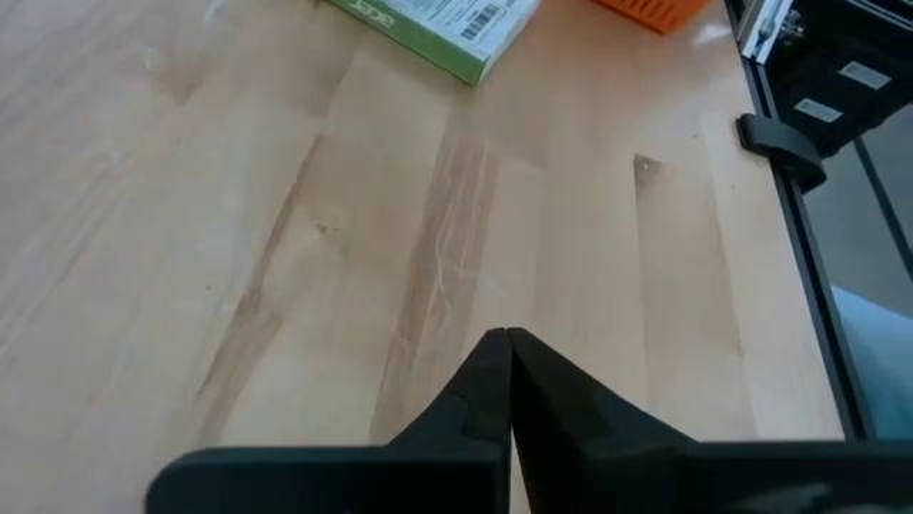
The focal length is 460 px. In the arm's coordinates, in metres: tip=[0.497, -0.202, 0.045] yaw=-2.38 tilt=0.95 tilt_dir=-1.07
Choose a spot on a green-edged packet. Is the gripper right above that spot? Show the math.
Green-edged packet: pixel (427, 22)
Where the gripper would land: (446, 390)
Offset right in the picture ~ -0.019 m
Offset up in the picture ~ 0.162 m
Picture right, in the arm's axes = (cos(yaw), sin(yaw)) = (cos(-2.38), sin(-2.38)) = (-0.724, -0.690)
Picture up, in the arm's axes = (-sin(yaw), cos(yaw)) = (0.690, -0.724)
Move = offset right * picture right + offset up * picture up = -0.019 * (-0.724, -0.690) + 0.162 * (0.690, -0.724) = (0.126, -0.104) m
New position = tip + move = (0.497, -0.202) + (0.126, -0.104) = (0.623, -0.306) m
Distance to move = sqrt(0.126**2 + (-0.104)**2) = 0.163 m
Lined up (within 0.02 m)? 0.163 >= 0.02, so no
